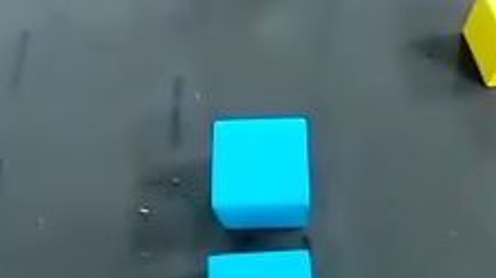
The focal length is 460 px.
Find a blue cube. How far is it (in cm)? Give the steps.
Position in the image: (261, 188)
Edges: (212, 173), (307, 173)
Size in the image = 307 - 212 = 95 px
Real size ≈ 3.0 cm
Distance from the camera = focal length × real size / size in the image = 460 × 3.0 / 95 = 14.5 cm
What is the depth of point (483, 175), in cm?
16.8
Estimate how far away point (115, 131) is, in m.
0.187
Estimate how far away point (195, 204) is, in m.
0.174
